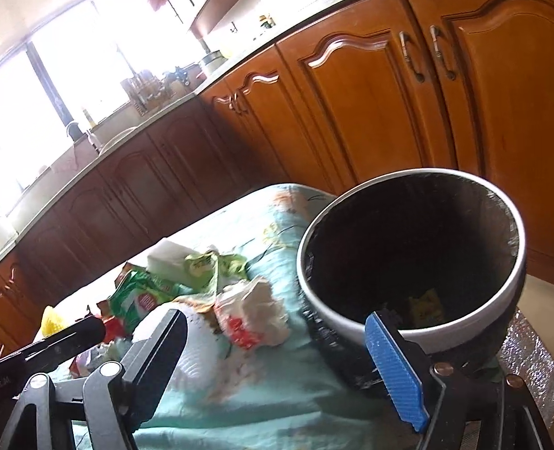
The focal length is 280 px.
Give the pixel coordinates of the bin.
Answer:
(358, 322)

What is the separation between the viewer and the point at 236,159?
5.060 ft

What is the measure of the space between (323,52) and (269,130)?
49.9 centimetres

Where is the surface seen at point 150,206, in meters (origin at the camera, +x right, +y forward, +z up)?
(-0.688, 1.403, 0.109)

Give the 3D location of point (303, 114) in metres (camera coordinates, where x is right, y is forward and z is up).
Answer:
(0.082, 0.817, 0.345)

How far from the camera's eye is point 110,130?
1508 millimetres

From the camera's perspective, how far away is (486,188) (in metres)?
0.194

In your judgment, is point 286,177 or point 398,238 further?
point 286,177

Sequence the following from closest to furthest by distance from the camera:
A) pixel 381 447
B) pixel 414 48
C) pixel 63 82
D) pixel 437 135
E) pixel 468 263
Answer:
1. pixel 381 447
2. pixel 468 263
3. pixel 414 48
4. pixel 437 135
5. pixel 63 82

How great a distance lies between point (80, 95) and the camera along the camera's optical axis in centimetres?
144.7

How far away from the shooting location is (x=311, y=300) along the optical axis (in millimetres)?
188

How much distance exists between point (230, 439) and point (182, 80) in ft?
6.156

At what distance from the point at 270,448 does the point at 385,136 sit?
26.30 inches

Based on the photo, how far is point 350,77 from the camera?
1.882 feet

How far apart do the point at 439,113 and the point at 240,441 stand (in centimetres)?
59.6

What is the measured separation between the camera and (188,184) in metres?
1.476

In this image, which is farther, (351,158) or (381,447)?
(351,158)

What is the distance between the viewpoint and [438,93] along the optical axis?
0.427 metres

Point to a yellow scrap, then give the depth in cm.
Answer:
(426, 304), 29.5 cm
